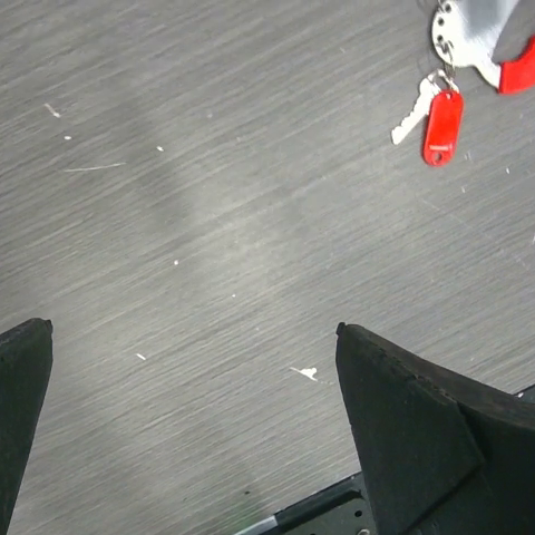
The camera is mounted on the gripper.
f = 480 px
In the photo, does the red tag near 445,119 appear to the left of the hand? nope
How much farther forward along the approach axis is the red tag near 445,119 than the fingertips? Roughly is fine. 0.20 m
